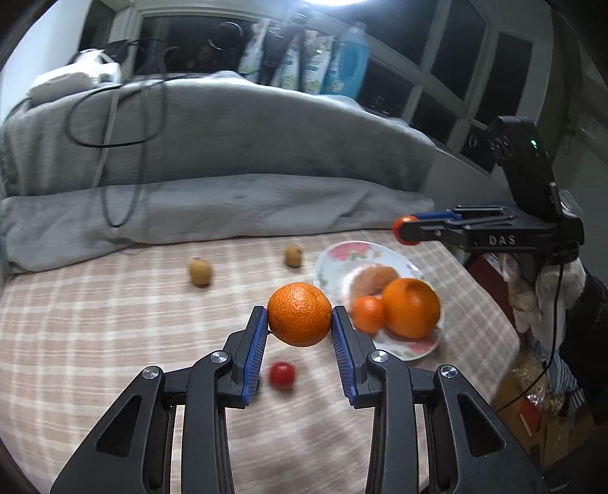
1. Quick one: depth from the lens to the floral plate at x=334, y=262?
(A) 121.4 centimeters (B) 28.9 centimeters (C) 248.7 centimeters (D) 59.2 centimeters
B
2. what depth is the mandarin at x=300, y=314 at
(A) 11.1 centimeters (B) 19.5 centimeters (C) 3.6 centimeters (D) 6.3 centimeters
A
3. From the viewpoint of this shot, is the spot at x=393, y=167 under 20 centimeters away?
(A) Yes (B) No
B
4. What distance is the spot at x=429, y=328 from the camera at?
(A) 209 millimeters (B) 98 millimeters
A
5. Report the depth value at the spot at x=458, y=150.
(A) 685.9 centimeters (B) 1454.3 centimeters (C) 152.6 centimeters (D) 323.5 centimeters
C
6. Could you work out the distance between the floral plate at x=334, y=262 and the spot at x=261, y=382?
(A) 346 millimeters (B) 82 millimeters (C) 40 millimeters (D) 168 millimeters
D
